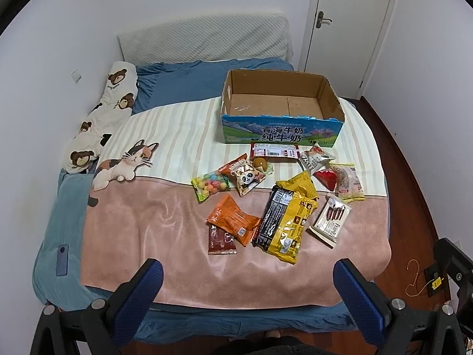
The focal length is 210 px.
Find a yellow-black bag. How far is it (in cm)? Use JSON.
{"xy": [285, 226], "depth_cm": 52.3}
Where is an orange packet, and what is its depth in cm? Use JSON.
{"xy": [233, 219], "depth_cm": 53.1}
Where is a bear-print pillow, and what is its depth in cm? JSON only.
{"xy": [105, 112], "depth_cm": 102.1}
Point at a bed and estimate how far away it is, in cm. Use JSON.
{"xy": [129, 226], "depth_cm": 50.9}
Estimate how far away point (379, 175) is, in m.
0.595
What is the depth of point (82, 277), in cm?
43.8
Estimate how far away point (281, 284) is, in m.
0.505
